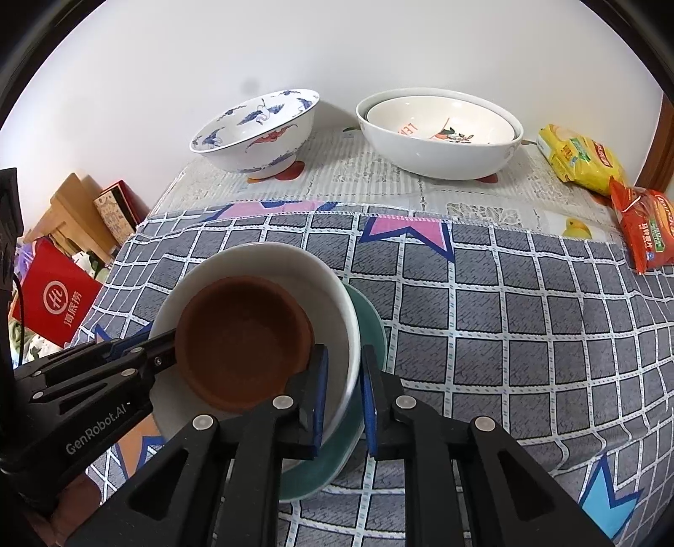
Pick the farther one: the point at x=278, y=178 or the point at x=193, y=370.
The point at x=278, y=178 sits farther back.
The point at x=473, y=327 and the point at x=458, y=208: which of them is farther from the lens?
Probably the point at x=458, y=208.
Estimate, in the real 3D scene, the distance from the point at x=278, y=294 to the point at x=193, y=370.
Around 6cm, point to point.
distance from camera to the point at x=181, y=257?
Roughly 24cm.
